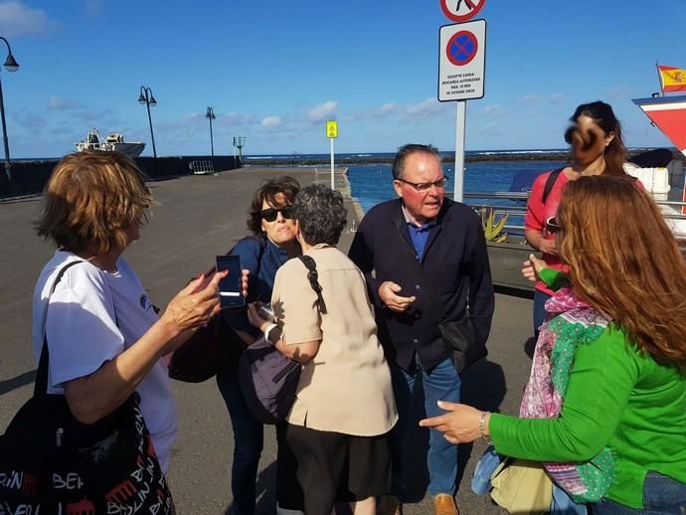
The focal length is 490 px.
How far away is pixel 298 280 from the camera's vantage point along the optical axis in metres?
2.04

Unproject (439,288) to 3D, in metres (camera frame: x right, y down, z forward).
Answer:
(0.56, 0.18, 2.81)

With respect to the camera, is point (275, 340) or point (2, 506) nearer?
point (2, 506)

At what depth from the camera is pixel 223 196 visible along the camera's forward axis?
23.1 metres

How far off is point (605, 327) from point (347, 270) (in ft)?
3.48

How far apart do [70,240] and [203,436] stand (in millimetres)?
2475

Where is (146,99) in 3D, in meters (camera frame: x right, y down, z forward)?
(-16.68, -13.38, 41.53)

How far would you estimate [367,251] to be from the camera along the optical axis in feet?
9.99

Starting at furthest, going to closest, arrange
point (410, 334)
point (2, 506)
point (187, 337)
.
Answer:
point (410, 334) > point (187, 337) > point (2, 506)

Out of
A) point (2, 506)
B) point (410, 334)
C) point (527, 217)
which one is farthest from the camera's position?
point (527, 217)

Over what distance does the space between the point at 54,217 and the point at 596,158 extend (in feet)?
10.2

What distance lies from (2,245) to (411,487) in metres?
11.3

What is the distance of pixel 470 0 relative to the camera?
164 inches

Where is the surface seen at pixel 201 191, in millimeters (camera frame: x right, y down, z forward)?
(-7464, -3483, 25766)

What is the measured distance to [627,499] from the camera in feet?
5.03

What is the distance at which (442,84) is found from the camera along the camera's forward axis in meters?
4.45

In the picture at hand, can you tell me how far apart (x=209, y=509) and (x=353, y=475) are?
115 cm

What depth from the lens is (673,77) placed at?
8.73m

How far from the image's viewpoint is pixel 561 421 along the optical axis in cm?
149

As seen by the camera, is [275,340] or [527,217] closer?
[275,340]

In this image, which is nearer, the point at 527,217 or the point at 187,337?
the point at 187,337

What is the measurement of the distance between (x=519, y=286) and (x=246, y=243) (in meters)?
5.17

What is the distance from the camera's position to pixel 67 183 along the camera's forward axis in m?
1.62
